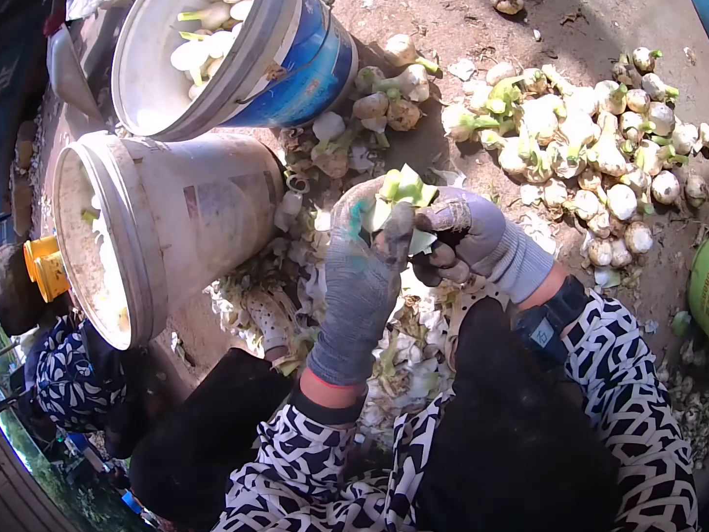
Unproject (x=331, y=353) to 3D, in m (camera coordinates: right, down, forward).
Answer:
(-0.020, 0.075, 0.249)

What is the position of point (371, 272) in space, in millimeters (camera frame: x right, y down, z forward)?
(13, 5, 226)

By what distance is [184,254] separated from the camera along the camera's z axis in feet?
1.127

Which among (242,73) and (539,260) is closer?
(242,73)

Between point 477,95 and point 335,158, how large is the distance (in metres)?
0.249

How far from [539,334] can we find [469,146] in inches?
12.70

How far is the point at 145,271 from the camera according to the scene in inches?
10.72

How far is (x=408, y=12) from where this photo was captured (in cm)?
38.1

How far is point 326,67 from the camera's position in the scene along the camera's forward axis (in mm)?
346

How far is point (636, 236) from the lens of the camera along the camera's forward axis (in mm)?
316

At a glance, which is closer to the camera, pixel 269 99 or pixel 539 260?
pixel 539 260

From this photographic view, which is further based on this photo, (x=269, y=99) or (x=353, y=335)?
(x=269, y=99)

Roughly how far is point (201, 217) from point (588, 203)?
1.863 ft

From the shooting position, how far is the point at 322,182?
53.3 cm

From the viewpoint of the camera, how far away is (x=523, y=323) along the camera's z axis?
239 millimetres

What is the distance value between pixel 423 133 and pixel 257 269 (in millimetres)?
416

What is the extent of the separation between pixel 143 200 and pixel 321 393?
275mm

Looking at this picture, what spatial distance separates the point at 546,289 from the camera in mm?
249

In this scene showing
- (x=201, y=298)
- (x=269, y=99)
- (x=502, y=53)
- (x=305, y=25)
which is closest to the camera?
(x=305, y=25)

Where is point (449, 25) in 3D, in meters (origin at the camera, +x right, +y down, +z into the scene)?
(0.155, -0.408, 0.368)

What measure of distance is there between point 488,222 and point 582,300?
0.437ft

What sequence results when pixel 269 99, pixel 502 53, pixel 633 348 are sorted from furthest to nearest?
1. pixel 502 53
2. pixel 269 99
3. pixel 633 348

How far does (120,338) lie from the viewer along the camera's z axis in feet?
1.120
